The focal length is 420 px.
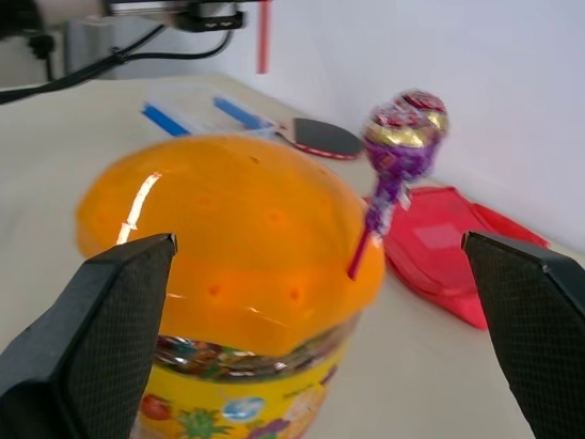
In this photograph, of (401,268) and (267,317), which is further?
(401,268)

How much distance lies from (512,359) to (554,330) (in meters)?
0.015

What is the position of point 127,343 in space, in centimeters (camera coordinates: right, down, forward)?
(-2.9, 2.1, 7.4)

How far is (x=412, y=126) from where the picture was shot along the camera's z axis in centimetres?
13.2

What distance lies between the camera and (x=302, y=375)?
175mm

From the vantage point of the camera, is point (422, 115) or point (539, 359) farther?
point (422, 115)

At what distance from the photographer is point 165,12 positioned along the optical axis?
11.13 inches

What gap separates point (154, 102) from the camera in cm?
64.0

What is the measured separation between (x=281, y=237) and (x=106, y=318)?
0.098 meters

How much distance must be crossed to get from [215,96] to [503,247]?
0.707 m

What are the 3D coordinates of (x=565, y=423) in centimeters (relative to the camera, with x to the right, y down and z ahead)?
(4.2, 3.2, 6.4)

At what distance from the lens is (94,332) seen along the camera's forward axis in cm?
6.3

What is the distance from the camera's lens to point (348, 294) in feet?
0.519

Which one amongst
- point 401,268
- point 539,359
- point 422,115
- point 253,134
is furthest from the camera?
point 253,134

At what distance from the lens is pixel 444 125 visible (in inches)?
5.35

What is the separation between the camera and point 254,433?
18.9 centimetres

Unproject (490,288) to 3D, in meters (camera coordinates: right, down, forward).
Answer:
(0.042, 0.015, 0.089)

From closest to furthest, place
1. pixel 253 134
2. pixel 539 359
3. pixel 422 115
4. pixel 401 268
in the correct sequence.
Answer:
1. pixel 539 359
2. pixel 422 115
3. pixel 401 268
4. pixel 253 134

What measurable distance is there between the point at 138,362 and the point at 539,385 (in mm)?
70

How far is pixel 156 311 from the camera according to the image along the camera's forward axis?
3.52 inches

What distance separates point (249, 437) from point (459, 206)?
1.658ft

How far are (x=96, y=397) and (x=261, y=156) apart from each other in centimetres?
15.1

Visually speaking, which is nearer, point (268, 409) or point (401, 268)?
point (268, 409)
